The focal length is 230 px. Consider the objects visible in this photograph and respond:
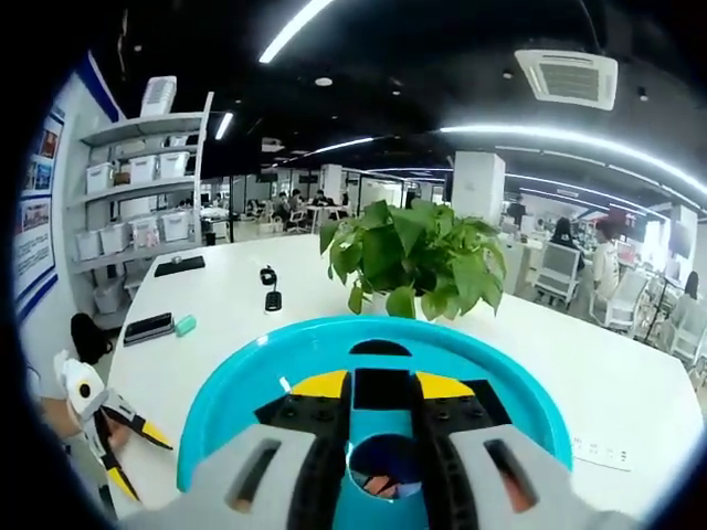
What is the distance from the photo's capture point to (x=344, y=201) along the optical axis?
5.659 metres

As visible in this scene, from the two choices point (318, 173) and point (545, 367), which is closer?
point (545, 367)

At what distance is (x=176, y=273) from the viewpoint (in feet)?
2.447

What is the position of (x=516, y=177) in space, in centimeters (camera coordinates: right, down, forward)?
(349.0, -223.2, 446.1)

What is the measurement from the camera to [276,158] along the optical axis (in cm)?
506.3

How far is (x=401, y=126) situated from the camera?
12.290 ft

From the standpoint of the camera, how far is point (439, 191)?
5.189m

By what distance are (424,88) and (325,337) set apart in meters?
3.374

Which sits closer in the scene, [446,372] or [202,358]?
[446,372]

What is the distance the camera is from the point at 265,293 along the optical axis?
0.664m

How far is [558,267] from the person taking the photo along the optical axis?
1.827 metres

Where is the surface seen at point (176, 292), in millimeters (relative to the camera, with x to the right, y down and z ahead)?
(-673, 76, 589)

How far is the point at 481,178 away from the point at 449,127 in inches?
63.78

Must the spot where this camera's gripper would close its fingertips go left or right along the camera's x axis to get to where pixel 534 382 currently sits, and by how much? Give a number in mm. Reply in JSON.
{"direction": "right", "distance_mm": 95}

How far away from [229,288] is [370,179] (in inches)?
208.90

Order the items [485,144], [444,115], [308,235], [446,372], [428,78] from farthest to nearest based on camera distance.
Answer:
[485,144]
[444,115]
[428,78]
[308,235]
[446,372]

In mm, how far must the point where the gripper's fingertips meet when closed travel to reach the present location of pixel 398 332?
43

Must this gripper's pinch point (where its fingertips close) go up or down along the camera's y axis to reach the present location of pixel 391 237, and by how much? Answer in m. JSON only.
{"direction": "up", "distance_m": 0.104}

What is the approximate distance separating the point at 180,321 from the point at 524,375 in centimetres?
61.7

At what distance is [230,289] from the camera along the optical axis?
0.658 m

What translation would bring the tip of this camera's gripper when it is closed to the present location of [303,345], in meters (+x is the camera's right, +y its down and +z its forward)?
(-0.058, -0.004, 0.022)

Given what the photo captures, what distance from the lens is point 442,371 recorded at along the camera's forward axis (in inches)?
5.39

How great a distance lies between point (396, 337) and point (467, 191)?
17.843 ft

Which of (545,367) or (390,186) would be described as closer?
(545,367)

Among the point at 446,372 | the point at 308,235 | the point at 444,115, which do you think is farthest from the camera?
the point at 444,115

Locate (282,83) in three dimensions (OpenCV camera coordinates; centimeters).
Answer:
(-122.9, -258.5, 225.4)

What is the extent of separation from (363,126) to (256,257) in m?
3.995
